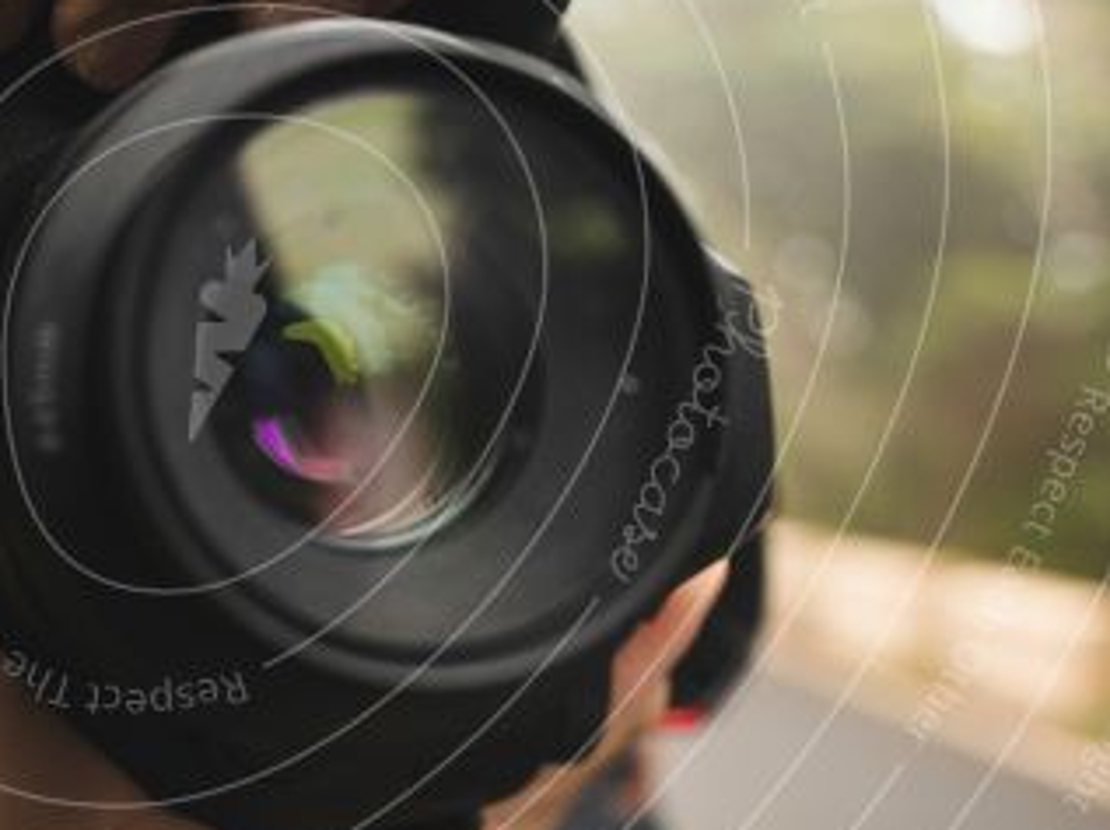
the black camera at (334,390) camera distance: 346 millimeters.
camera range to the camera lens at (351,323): 348 millimeters.
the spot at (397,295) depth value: 349 millimeters.
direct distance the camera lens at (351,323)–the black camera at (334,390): 9 millimeters.
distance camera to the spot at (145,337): 316 millimeters.
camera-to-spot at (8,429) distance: 323 millimeters.
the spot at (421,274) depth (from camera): 346 millimeters.
